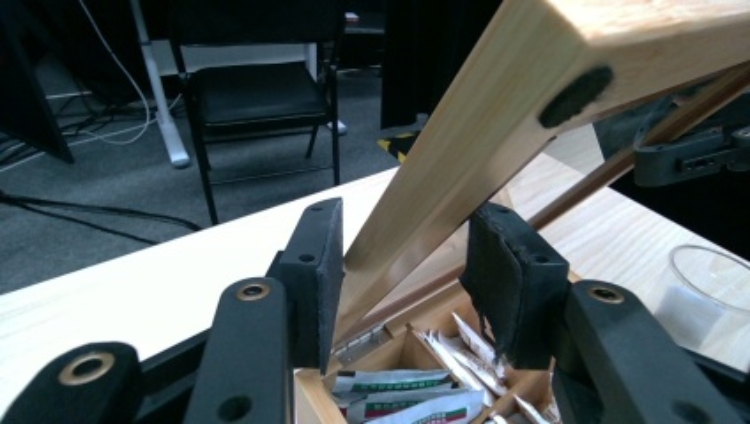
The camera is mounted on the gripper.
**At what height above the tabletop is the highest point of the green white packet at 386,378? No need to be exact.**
around 8 cm

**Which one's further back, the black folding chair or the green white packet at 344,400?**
the black folding chair

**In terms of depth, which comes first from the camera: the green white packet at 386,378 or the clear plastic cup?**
the green white packet

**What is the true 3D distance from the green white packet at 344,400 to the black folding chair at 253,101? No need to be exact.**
around 108 cm

